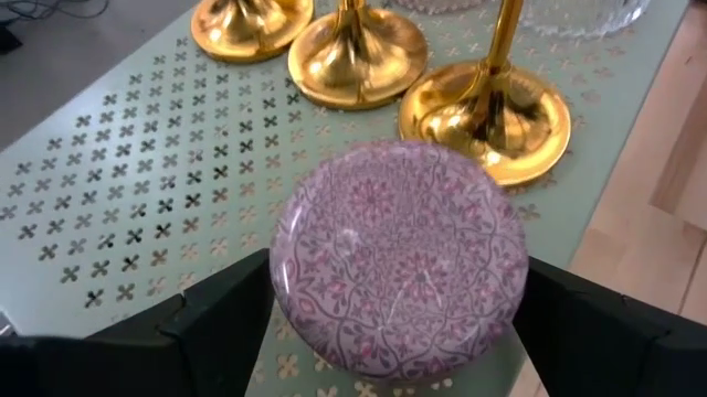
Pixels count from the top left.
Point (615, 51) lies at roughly 0.160 meters from the camera.
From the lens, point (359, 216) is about 0.080 meters away.
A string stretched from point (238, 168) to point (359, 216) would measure 0.088 meters.
